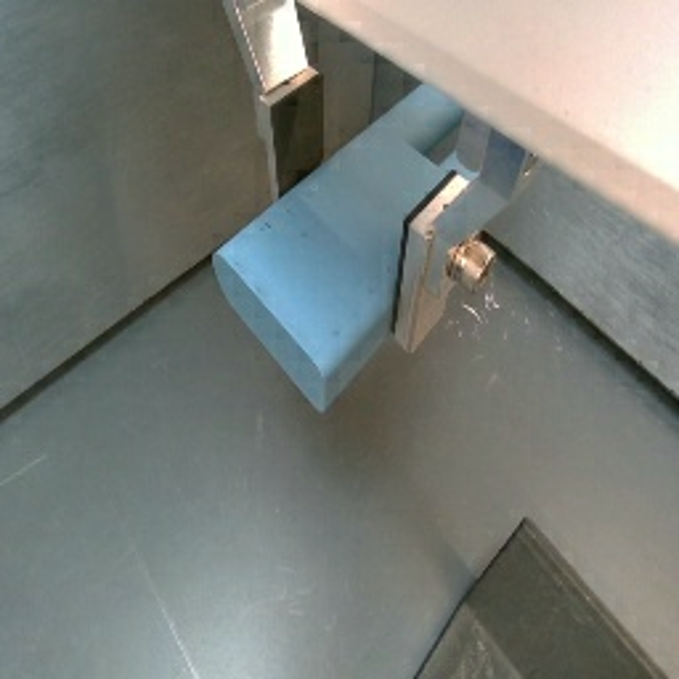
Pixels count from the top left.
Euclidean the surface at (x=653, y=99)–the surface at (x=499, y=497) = 7.2in.
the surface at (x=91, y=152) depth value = 8.9in.
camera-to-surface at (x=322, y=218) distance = 5.6in.
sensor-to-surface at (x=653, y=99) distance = 2.1in.
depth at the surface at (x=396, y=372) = 9.5in.
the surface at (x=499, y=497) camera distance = 8.3in.
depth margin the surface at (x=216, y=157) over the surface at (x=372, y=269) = 5.1in.
